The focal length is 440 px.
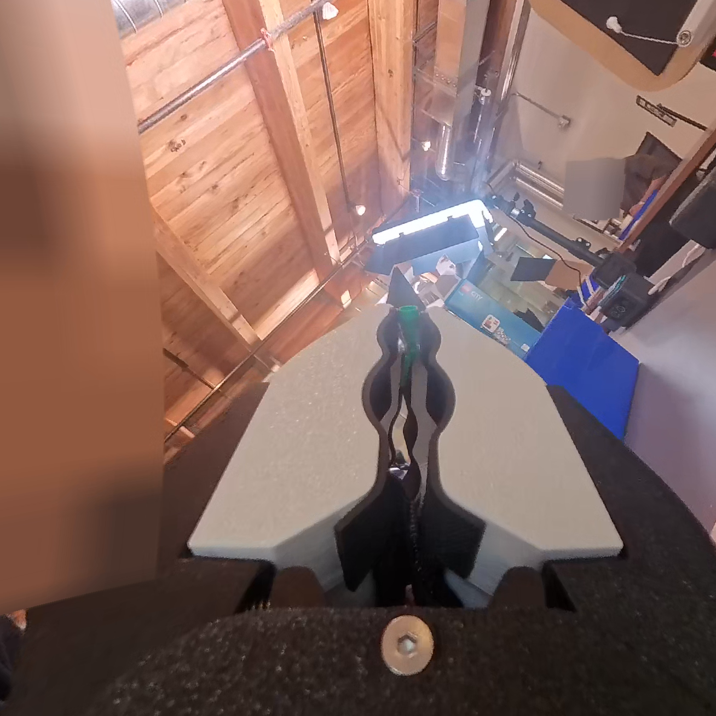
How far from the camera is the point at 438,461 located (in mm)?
77

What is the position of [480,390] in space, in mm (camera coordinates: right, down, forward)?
(28, 7, 91)

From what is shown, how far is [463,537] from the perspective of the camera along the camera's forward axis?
69mm

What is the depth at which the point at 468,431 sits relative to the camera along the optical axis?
0.269ft

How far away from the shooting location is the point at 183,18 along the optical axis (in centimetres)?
259.7

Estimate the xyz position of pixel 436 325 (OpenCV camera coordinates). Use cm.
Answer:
(2.2, -0.8, 11.5)

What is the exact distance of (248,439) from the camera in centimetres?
8.6

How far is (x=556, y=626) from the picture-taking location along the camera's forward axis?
1.97 inches

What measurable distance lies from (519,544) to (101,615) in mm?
56

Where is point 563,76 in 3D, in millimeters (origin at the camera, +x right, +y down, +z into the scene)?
(2333, -3118, 4505)

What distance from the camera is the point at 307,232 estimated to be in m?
4.72

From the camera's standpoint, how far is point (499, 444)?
7.9 centimetres

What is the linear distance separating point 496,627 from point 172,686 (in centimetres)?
3.6

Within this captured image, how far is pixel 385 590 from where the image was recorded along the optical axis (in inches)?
5.31
